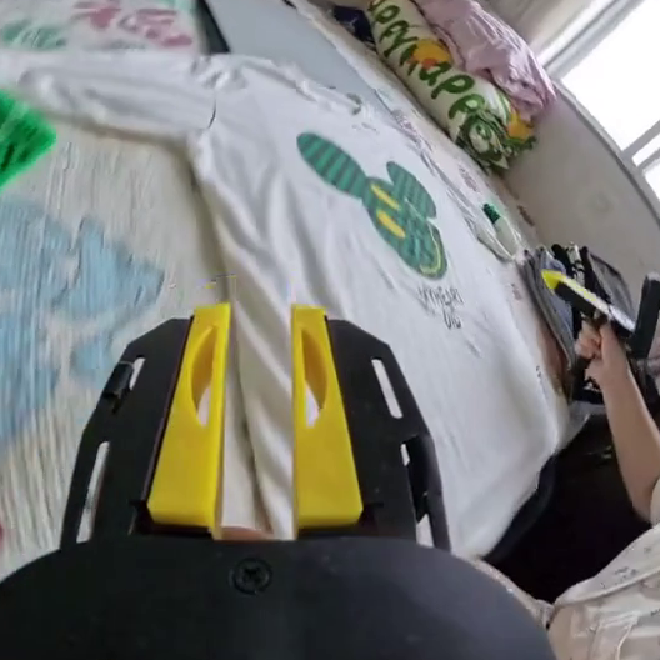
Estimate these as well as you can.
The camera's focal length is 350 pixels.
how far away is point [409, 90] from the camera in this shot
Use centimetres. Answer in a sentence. In camera coordinates, point [409, 90] has a depth of 169.3 centimetres.
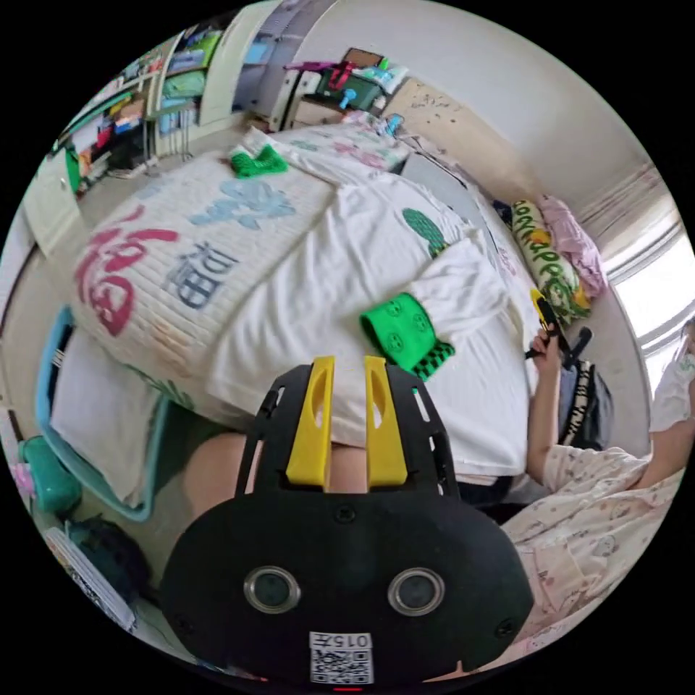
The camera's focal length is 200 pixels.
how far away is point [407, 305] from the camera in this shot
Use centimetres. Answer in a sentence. In camera coordinates, point [407, 305] has a depth of 34.1 centimetres.
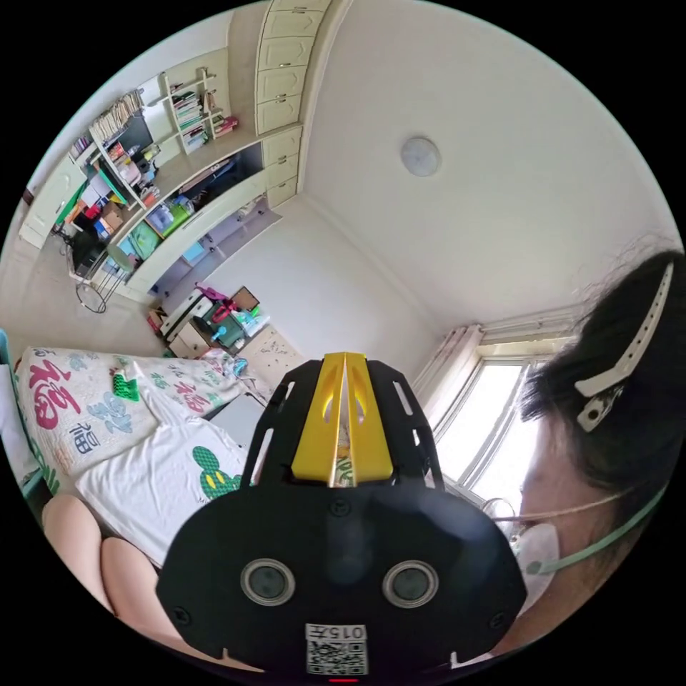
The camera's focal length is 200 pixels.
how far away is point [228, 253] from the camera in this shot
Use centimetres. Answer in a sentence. In camera coordinates, point [228, 253] has a depth of 302.0 centimetres.
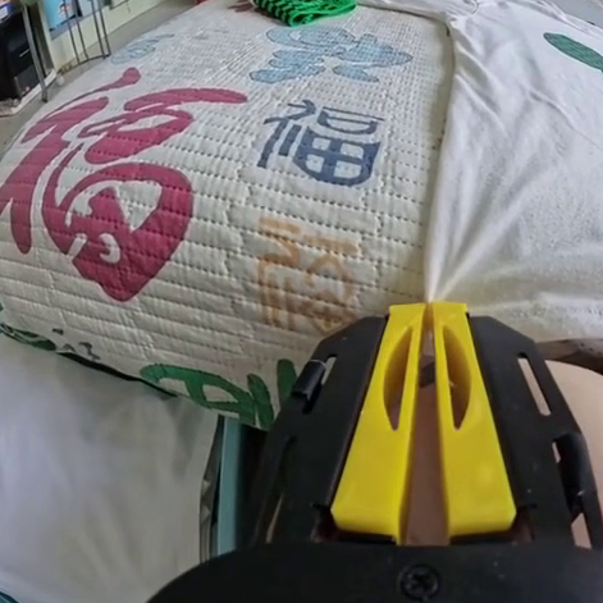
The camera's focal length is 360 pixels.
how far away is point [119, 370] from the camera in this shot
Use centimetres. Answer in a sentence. In camera coordinates, point [119, 370] has a depth of 34.8 centimetres.
